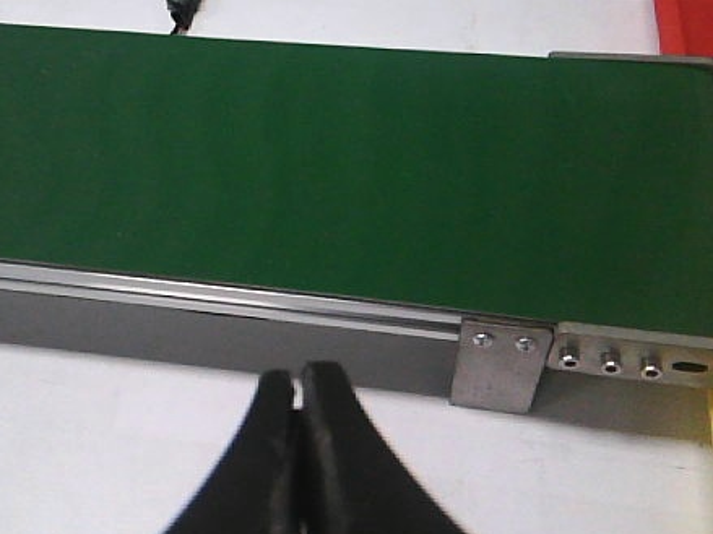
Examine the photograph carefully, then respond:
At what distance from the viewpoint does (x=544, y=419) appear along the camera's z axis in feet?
1.155

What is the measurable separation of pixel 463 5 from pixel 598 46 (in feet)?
0.295

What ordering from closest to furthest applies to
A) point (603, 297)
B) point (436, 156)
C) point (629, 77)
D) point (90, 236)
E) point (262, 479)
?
point (262, 479), point (603, 297), point (90, 236), point (436, 156), point (629, 77)

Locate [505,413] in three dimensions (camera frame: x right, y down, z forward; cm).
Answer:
(6.4, 6.3, 35.4)

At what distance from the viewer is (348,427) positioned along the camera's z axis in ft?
0.310

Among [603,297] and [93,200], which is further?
[93,200]

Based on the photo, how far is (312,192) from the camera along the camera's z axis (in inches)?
13.32

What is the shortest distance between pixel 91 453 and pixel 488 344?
176mm

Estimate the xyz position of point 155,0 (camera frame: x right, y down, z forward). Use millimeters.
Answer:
(-139, -184, 533)

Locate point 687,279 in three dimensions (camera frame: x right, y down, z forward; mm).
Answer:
(123, 4, 309)

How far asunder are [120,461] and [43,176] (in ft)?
0.425

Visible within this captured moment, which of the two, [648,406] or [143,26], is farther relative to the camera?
[143,26]

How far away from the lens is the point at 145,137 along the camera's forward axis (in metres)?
0.358

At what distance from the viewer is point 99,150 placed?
0.354 meters

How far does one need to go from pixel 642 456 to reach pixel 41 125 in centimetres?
30.1

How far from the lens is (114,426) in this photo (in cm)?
35.3

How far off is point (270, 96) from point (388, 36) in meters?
0.162

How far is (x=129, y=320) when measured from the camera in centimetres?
37.6

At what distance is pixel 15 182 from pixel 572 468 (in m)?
0.267

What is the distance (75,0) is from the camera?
1.756 ft

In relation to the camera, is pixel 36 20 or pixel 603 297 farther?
pixel 36 20

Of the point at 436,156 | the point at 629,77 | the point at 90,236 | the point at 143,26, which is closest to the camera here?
the point at 90,236

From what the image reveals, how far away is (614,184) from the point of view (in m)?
0.337
